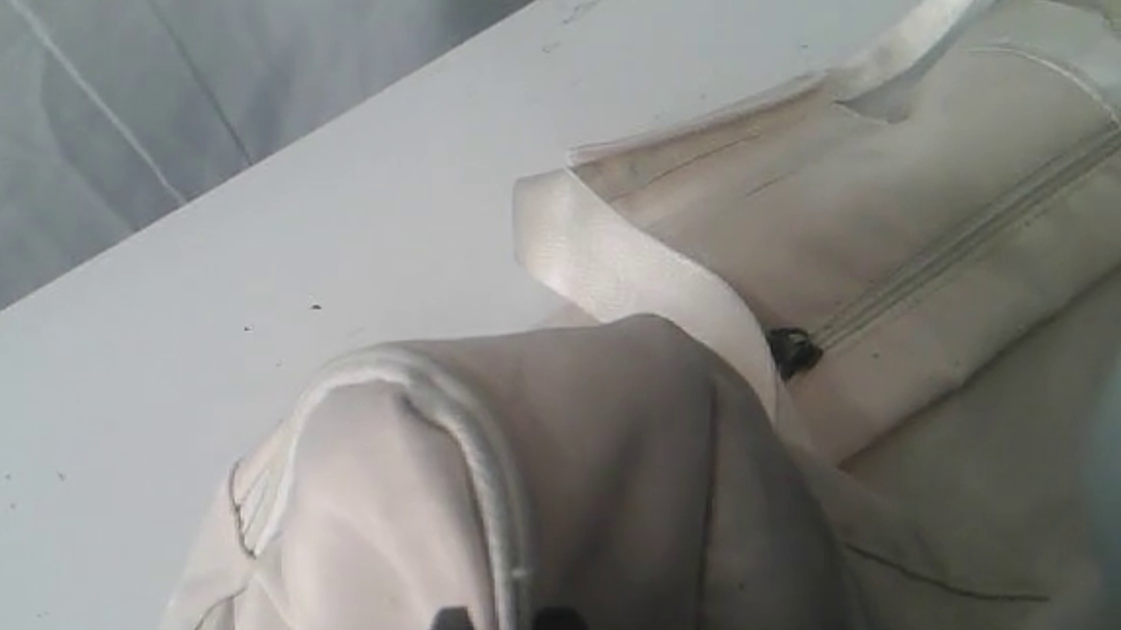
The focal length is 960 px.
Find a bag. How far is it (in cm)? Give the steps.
Position in the image: (879, 288)
Endpoints: (239, 464), (1076, 464)
Size in pixels = 1076 − 239 = 837 px
True size ≈ 29.0 cm
Distance = focal length × true size / size in pixels = 960 × 29.0 / 837 = 33.3 cm
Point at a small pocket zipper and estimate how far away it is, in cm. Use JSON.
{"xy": [797, 357], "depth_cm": 31.1}
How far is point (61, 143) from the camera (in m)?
0.526
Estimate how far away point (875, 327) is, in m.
0.310
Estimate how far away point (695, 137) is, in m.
0.393
